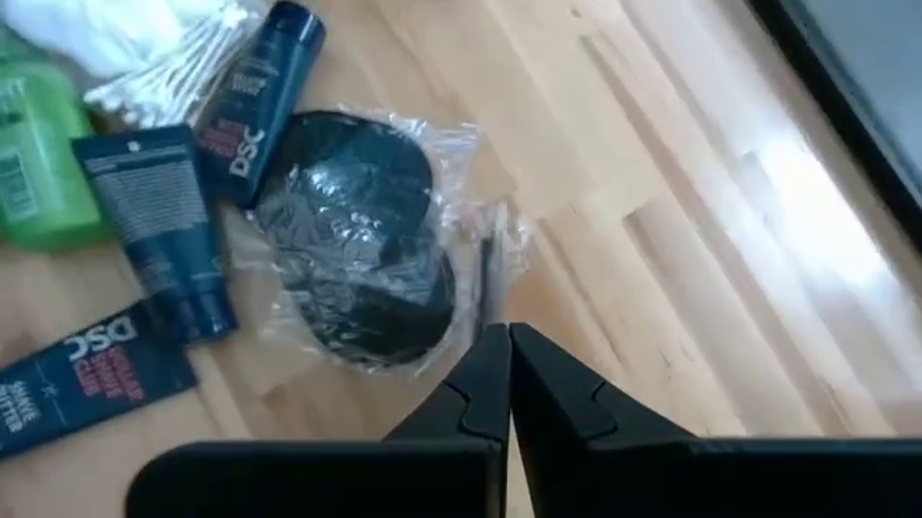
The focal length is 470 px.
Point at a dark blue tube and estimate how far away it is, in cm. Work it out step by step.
Position in the image: (251, 105)
Edge pixels: (220, 85), (289, 114)
Span in the image = sqrt((289 - 220)^2 + (114 - 85)^2) = 75 px
Physical span ≈ 3.6 cm
Distance from the camera = focal length * physical span / span in the image = 470 * 3.6 / 75 = 22.6 cm
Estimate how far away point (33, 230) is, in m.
0.19
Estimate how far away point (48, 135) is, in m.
0.20
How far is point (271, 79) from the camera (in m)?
0.22
